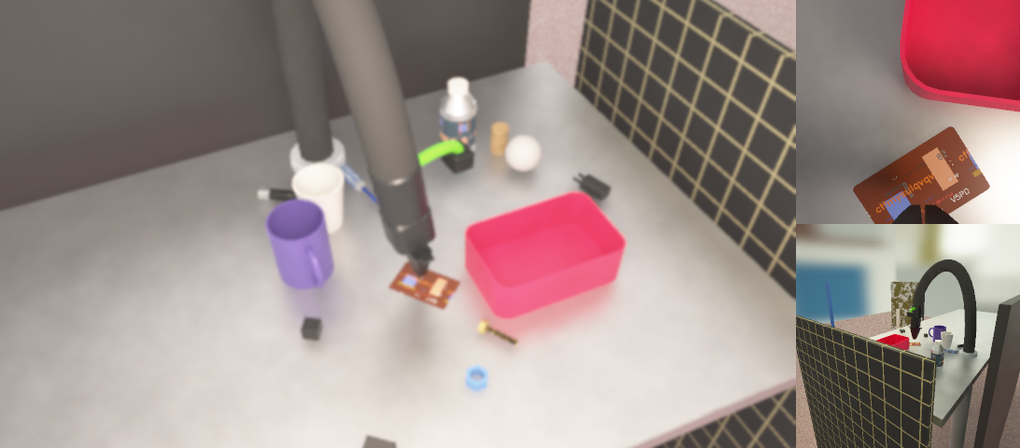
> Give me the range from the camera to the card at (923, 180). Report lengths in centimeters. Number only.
18.2
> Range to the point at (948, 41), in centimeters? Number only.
17.9
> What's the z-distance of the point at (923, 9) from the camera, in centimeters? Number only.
17.9
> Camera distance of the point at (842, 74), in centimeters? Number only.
18.2
